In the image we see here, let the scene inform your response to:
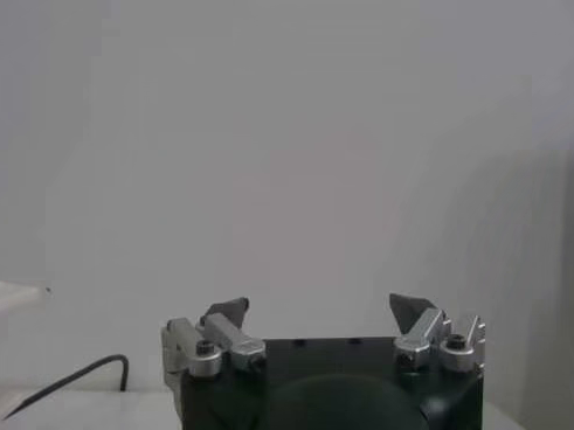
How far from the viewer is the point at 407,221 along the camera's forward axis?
54.2cm

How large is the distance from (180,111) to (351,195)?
0.867 feet

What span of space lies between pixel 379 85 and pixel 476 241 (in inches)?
10.47

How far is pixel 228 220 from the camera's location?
0.535 metres

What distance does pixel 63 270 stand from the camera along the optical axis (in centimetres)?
52.7

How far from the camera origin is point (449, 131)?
550 mm

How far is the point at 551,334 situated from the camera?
0.545 metres

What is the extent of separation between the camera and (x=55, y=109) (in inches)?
21.57

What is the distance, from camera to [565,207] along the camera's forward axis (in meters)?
0.554

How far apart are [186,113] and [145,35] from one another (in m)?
0.127

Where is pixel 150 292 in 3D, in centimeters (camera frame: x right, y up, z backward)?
(-18.3, -10.5, -52.7)

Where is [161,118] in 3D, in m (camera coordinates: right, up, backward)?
(-0.172, 0.133, -0.544)

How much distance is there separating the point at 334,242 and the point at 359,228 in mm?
40

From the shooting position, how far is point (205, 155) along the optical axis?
54.0 cm

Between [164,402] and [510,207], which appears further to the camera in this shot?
[510,207]

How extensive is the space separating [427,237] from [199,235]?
1.052ft

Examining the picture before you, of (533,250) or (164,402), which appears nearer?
(164,402)

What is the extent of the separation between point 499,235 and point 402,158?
0.184 m

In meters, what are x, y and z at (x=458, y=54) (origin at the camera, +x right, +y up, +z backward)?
(0.254, 0.237, -0.556)

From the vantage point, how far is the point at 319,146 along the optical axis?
543 millimetres
